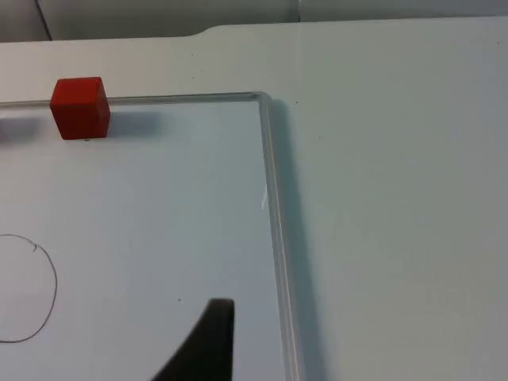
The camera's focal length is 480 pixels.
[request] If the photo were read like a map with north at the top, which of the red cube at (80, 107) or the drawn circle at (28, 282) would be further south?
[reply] the drawn circle
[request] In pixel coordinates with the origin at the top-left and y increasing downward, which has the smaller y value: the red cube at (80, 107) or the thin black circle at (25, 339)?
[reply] the red cube
